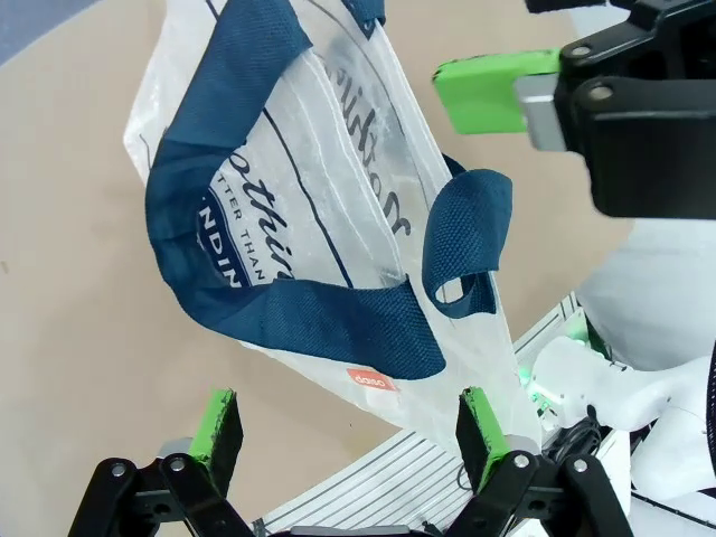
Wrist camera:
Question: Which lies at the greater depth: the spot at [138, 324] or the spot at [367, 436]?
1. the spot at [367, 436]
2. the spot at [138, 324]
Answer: 1

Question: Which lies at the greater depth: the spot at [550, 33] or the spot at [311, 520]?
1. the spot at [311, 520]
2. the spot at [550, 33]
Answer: 1

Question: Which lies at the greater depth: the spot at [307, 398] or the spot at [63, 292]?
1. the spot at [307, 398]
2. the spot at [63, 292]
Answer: 1

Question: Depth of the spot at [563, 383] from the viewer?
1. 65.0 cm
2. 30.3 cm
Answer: 1

